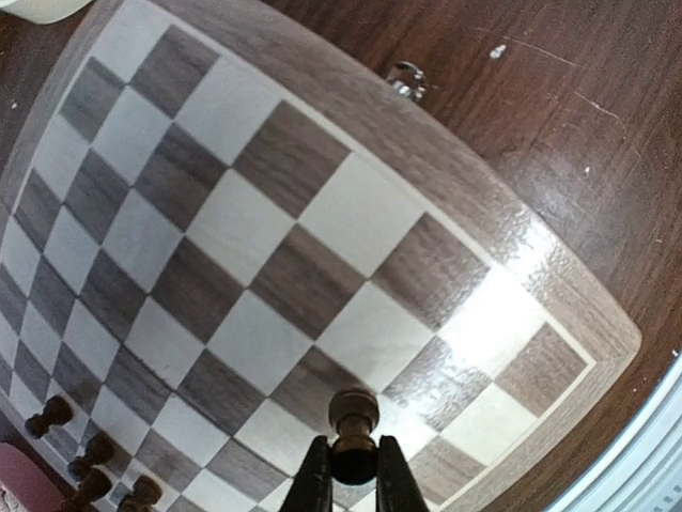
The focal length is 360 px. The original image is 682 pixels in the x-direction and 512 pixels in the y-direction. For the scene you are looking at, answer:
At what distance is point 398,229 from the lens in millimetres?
116

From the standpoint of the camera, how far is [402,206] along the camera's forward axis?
0.115 metres

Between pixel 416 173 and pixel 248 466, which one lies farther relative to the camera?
pixel 248 466

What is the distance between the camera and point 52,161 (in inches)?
4.88

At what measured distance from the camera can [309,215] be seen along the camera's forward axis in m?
0.118

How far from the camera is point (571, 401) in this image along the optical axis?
0.119 m

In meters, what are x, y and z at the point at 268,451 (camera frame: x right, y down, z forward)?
(-0.030, 0.081, 0.132)

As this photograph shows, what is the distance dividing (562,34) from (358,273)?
0.466 feet

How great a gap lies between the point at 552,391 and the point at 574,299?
1.51 inches

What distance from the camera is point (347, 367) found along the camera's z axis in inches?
4.88

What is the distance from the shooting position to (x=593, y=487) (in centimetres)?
14.9

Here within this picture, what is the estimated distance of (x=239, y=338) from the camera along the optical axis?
0.414 feet

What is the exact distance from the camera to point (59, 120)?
0.398 ft

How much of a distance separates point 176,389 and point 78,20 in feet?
0.679

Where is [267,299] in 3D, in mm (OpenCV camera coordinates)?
(-26, 15, 123)

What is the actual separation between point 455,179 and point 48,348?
0.203m

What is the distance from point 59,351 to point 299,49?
6.87 inches

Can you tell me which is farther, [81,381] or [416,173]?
[81,381]

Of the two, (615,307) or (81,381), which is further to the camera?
(81,381)

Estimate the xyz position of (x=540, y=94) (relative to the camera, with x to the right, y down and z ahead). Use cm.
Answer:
(8.4, -6.9, 12.7)
